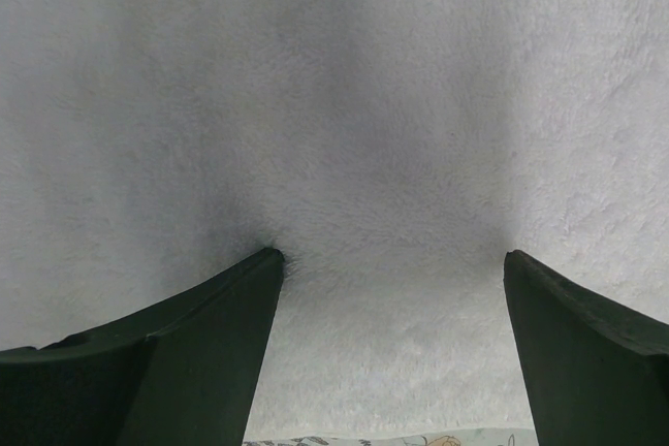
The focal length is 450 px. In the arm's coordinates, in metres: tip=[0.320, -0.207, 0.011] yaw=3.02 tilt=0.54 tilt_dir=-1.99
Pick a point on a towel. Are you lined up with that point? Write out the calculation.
Towel: pixel (399, 115)
Spot straight below the gripper: (388, 250)
Error right in the picture ≈ 0.003 m
Error up in the picture ≈ 0.048 m
Picture right, in the arm's axes = (cos(yaw), sin(yaw)) = (cos(3.02), sin(3.02)) = (-0.993, 0.121)
Picture up, in the arm's axes = (-sin(yaw), cos(yaw)) = (-0.121, -0.993)
Move = error right × picture right + error up × picture up = 0.003 × (-0.993, 0.121) + 0.048 × (-0.121, -0.993) = (-0.009, -0.047) m
New position = tip + move = (0.320, -0.207) + (-0.009, -0.047) = (0.311, -0.254) m
Distance to move = √((-0.009)² + (-0.047)²) = 0.048 m
Lined up (within 0.02 m)? 0.048 ≥ 0.02, so no
